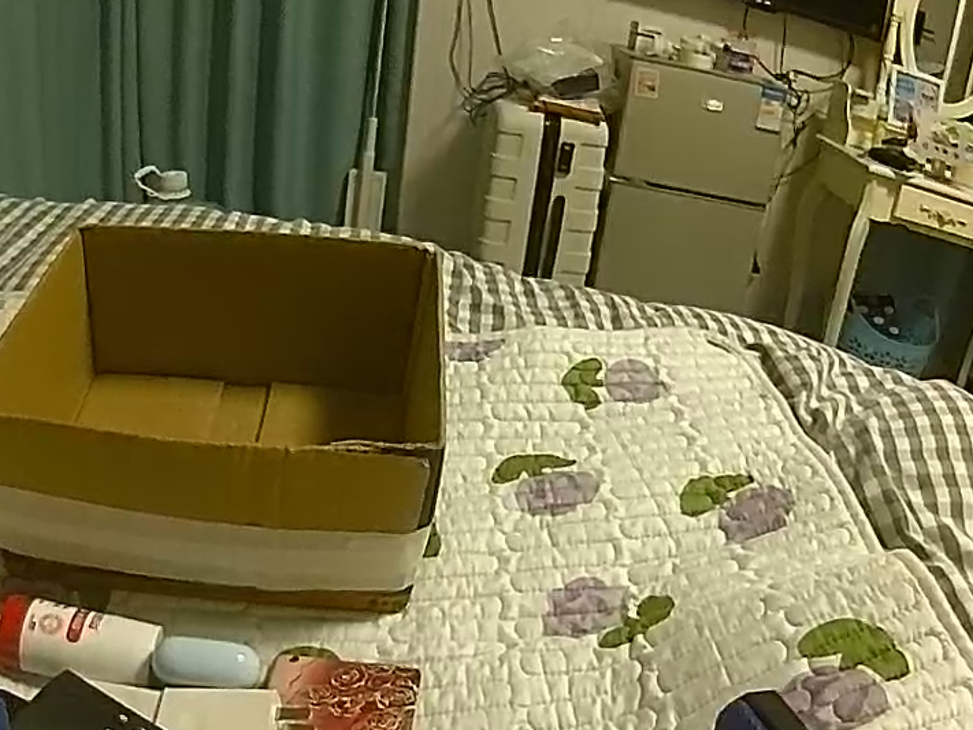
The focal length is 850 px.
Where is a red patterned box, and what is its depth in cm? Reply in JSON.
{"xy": [353, 723], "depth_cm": 35.9}
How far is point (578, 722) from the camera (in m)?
0.356
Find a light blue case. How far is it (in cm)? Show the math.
Pixel: (205, 662)
Endpoints: (152, 660), (261, 666)
Size in the image = √((261 - 152)² + (666 - 660)²) = 109 px
Physical size ≈ 4.8 cm
Depth = focal length × physical size / size in the image = 850 × 4.8 / 109 = 37.4 cm
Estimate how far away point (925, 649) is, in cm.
28.8
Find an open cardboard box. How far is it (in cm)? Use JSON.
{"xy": [216, 484], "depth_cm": 35.5}
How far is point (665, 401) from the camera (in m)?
0.539
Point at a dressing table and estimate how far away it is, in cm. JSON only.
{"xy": [955, 210], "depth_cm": 161.5}
